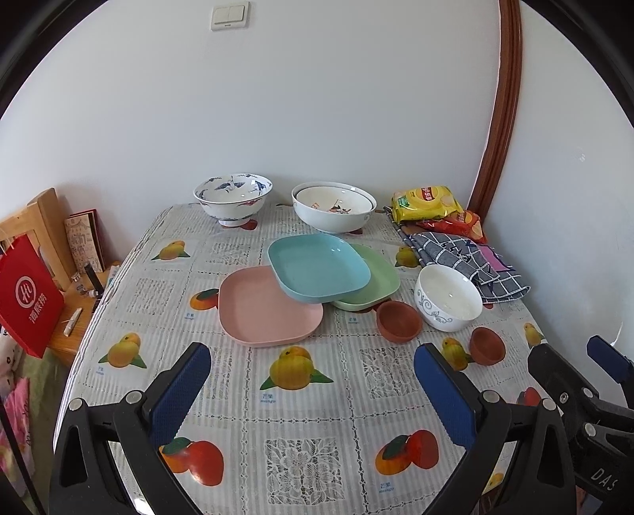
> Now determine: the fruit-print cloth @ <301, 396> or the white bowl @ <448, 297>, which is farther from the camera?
The white bowl.
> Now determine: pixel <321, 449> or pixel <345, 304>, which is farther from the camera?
Pixel <345, 304>.
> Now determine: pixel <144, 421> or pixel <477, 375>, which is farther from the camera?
Pixel <477, 375>.
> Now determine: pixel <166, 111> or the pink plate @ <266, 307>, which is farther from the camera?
Pixel <166, 111>.
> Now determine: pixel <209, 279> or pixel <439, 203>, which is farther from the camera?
Pixel <439, 203>.
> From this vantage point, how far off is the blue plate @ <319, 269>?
0.385 m.
